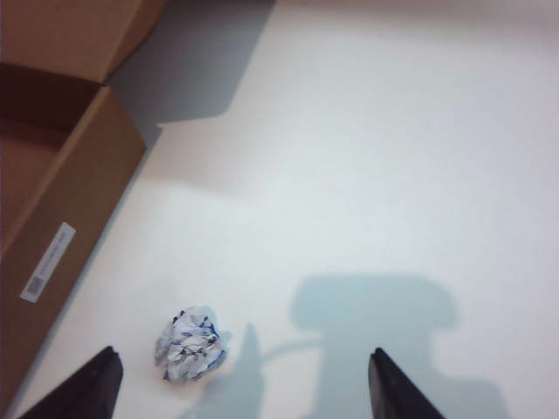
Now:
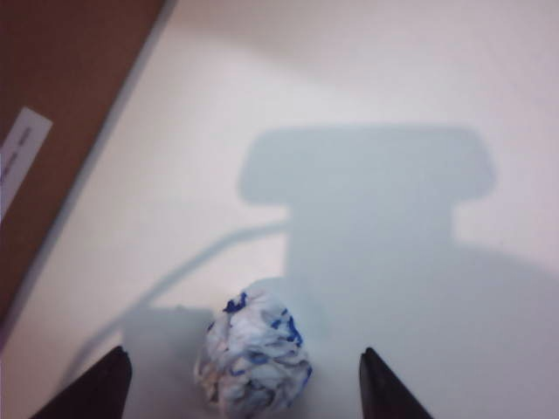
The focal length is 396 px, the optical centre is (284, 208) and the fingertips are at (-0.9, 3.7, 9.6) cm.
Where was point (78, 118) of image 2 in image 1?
[88, 229]
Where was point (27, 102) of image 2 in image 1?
[65, 219]
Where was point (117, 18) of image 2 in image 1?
[110, 175]
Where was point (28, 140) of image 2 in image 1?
[63, 240]
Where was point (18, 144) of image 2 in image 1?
[59, 241]
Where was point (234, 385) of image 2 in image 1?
[174, 352]
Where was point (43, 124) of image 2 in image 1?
[71, 231]
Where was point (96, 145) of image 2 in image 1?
[96, 246]
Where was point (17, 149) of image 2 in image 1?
[58, 244]
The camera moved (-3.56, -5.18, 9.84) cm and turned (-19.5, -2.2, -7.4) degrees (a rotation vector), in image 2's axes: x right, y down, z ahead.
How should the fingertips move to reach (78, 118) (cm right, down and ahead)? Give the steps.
Same point in image 1: (88, 229)
Lens distortion: small
Without the rotation = (88, 229) rotated by (19.5, 2.2, 7.4) degrees = (105, 66)
Parallax in y = 66 - 118 = -52 px
Pixels from centre = 66 - 208 = -142 px
Depth = (focal length * move down - pixels from centre * move ahead) / parallax = (396 * (-5.18) - (-142) * 9.84) / (-52) = (-2051.28 - (-1397.28)) / (-52) = -654 / (-52) = 12.6 cm
Right of the camera = (x - centre x) * depth / focal length = (78 - 284) * 12.6 / 396 = -6.6 cm
Down from the camera = (y - centre y) * depth / focal length = (118 - 208) * 12.6 / 396 = -2.9 cm
Offset = (right, down, depth) - fingertips = (-6.6, -2.9, 12.6) - (-0.9, 3.7, 9.6) = (-5.7, -6.6, 3.0) cm
Between the fingers? no
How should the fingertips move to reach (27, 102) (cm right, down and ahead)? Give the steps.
Same point in image 1: (65, 219)
Lens distortion: small
Without the rotation = (65, 219) rotated by (19.5, 2.2, 7.4) degrees = (81, 52)
Parallax in x = 81 - 27 = 54 px
Pixels from centre = 81 - 284 = -203 px
Depth = (focal length * move right - pixels from centre * move ahead) / parallax = (396 * (-3.56) - (-203) * 9.84) / 54 = (-1409.76 - (-1997.52)) / 54 = 587.76 / 54 = 10.9 cm
Right of the camera = (x - centre x) * depth / focal length = (27 - 284) * 10.9 / 396 = -7.1 cm
Down from the camera = (y - centre y) * depth / focal length = (102 - 208) * 10.9 / 396 = -2.9 cm
Offset = (right, down, depth) - fingertips = (-7.1, -2.9, 10.9) - (-0.9, 3.7, 9.6) = (-6.2, -6.6, 1.3) cm
Between the fingers? no
